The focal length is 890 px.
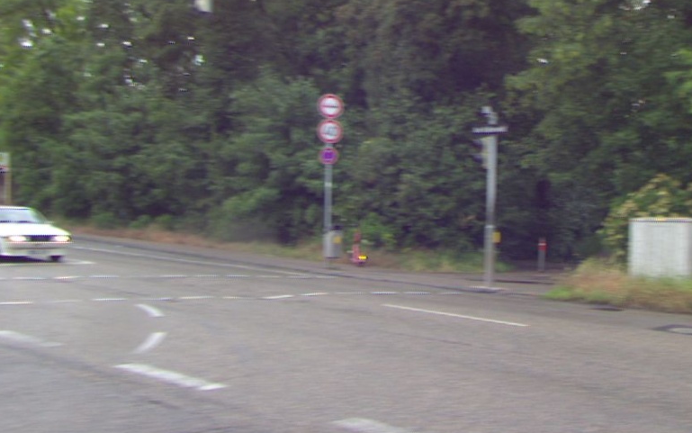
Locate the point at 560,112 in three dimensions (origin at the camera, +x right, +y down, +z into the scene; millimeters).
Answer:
(5769, -2683, 23642)

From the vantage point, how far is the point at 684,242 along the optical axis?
14.9m

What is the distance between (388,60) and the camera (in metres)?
31.2

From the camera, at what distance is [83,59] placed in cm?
4495

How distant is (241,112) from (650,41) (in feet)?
55.0

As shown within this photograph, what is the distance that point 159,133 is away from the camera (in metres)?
36.3

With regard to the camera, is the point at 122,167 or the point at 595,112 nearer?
the point at 595,112

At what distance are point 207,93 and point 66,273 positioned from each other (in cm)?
1989

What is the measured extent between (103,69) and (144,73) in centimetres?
189

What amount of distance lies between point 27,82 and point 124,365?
40942 mm

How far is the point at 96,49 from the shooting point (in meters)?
43.9

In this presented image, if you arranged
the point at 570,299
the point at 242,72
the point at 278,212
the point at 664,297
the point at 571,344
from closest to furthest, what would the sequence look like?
1. the point at 571,344
2. the point at 664,297
3. the point at 570,299
4. the point at 278,212
5. the point at 242,72

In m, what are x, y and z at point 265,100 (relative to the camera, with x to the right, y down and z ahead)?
(-2.86, -3.93, 31.45)

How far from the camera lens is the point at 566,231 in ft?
118

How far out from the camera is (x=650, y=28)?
911 inches

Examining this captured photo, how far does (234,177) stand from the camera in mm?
33795

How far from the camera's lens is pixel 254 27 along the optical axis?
1433 inches

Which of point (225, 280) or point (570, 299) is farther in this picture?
point (225, 280)

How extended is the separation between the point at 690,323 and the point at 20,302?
9.62m

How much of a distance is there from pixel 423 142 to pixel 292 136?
5155 mm

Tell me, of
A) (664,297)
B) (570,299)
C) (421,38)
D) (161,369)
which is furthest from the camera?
(421,38)

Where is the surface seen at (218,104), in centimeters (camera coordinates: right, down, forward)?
(-516, -435, 3622)

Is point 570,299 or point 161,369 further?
point 570,299
